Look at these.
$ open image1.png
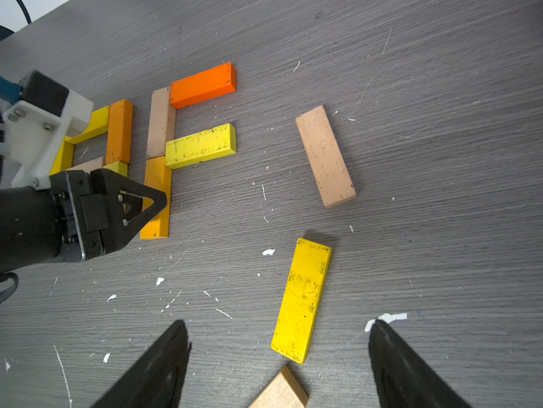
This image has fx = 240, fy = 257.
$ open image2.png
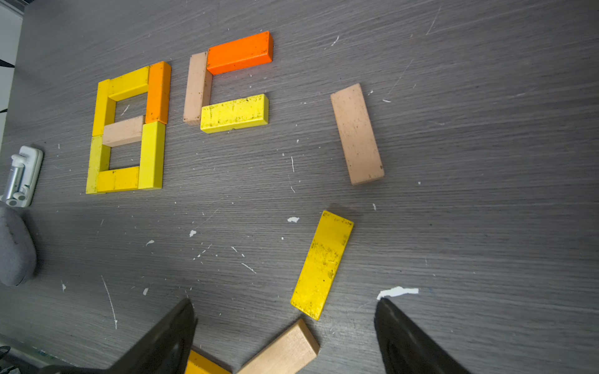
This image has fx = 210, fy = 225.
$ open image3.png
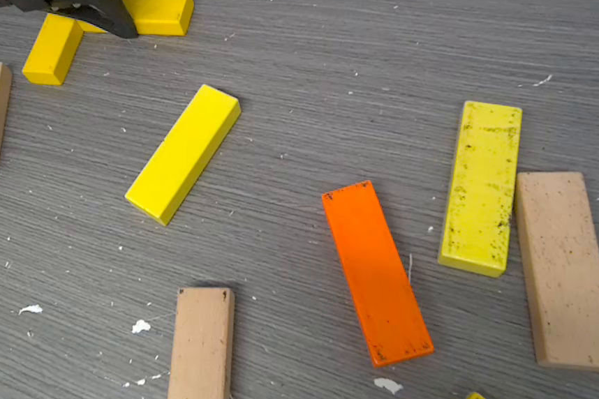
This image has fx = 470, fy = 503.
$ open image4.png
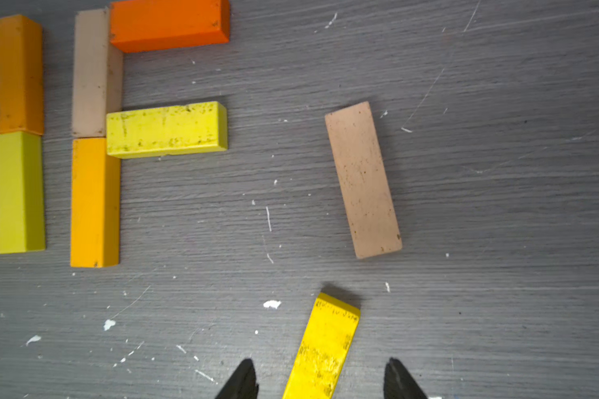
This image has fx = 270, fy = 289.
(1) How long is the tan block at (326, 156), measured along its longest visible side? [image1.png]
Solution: About 3.5 inches.
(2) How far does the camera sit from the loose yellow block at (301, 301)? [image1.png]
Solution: 8.1 inches or so.
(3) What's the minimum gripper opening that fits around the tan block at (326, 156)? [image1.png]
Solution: I'd say 1.2 inches.
